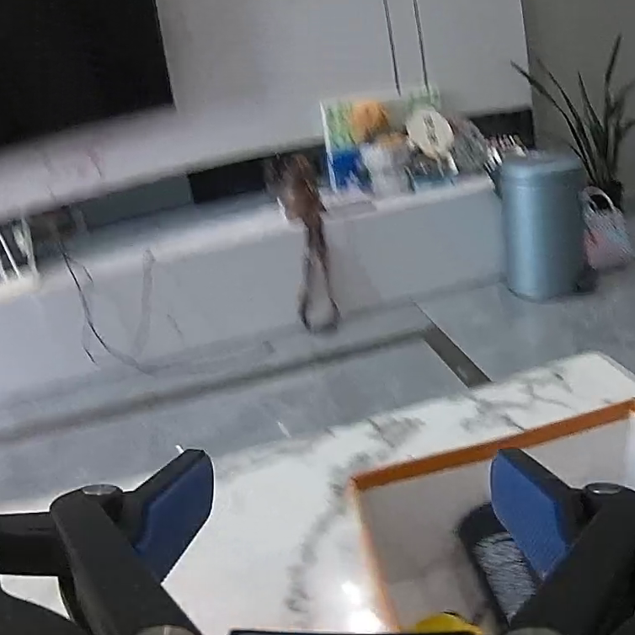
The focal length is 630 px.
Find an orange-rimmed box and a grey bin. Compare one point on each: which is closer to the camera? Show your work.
Orange-rimmed box: pixel (412, 506), depth ~ 40.2 cm
Grey bin: pixel (538, 183), depth ~ 161.8 cm
Comparison: 40.2 < 161.8
Closer to the camera: orange-rimmed box
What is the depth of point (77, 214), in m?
1.785
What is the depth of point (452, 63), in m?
1.898
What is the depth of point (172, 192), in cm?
186.4
